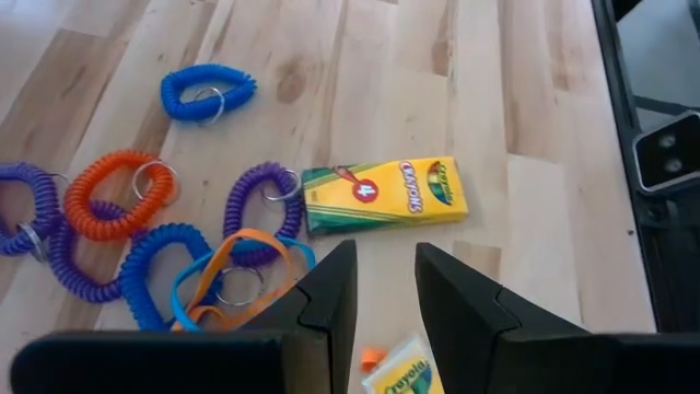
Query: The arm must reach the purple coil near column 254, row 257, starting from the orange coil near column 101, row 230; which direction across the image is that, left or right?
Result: right
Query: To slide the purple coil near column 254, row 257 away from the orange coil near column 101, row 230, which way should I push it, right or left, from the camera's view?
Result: right
